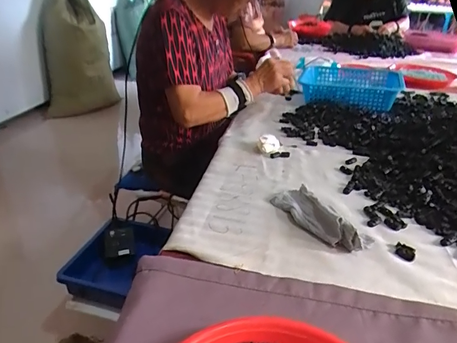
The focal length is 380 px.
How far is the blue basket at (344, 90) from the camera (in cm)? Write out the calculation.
Opposite edges: (297, 81), (404, 89)
Physical size ~ 34.4 cm
Apparent size = sqrt((404 - 297)**2 + (89 - 81)**2) = 107 px
Depth = focal length * physical size / apparent size = 380 * 34.4 / 107 = 122.2 cm
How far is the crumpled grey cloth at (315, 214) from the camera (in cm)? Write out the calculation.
Opposite edges: (284, 191), (359, 250)
Physical size ~ 15.8 cm
Apparent size = sqrt((359 - 284)**2 + (250 - 191)**2) = 95 px
Depth = focal length * physical size / apparent size = 380 * 15.8 / 95 = 63.2 cm
